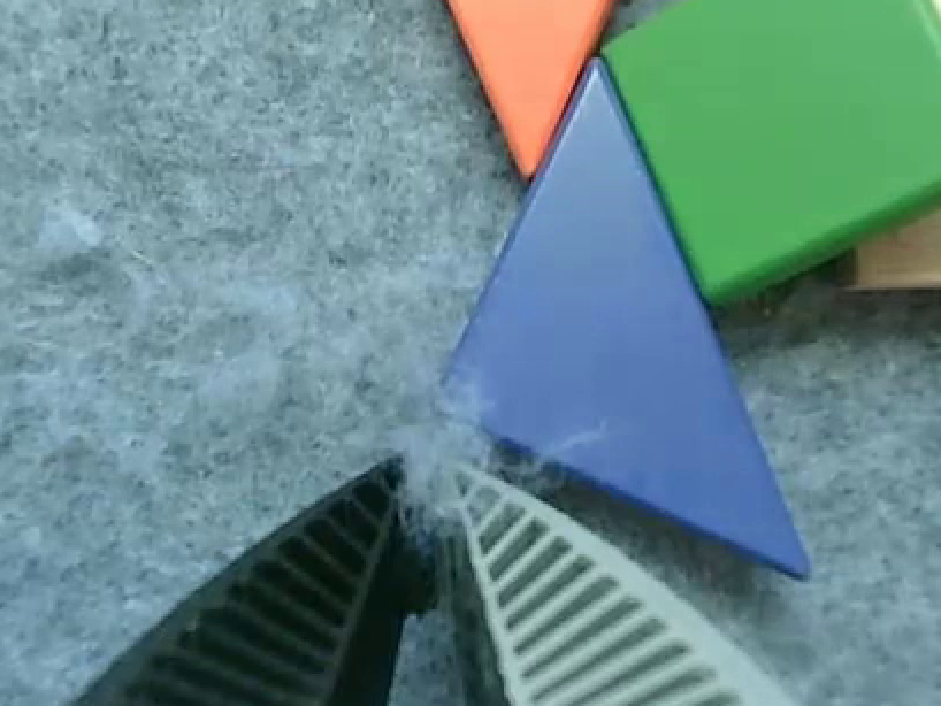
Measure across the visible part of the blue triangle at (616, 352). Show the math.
Actual span: about 3.0 cm
Opposite edges: (468, 414), (706, 315)
Span in pixels = sqrt((706 - 468)^2 + (414 - 315)^2) = 258 px
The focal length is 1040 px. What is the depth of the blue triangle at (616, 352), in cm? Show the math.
Distance from the camera = focal length * actual span / span in pixels = 1040 * 3.0 / 258 = 12.1 cm
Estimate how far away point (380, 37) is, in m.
0.136
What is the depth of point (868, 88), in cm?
11.2
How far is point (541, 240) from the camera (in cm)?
12.2
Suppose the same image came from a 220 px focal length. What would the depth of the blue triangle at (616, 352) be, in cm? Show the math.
Distance from the camera = focal length * actual span / span in pixels = 220 * 3.0 / 258 = 2.6 cm
